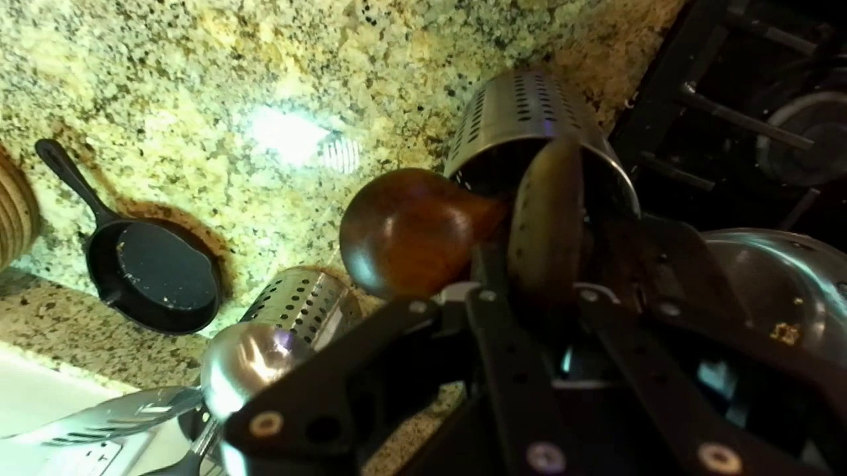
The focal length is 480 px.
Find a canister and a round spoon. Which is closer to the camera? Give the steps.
Canister: at (529, 109), depth ≈ 30.5 cm
Round spoon: at (410, 232), depth ≈ 24.3 cm
Depths: 24.3 < 30.5
Closer to the camera: round spoon
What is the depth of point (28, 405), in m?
0.514
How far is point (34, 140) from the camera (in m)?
0.516
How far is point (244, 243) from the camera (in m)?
0.544
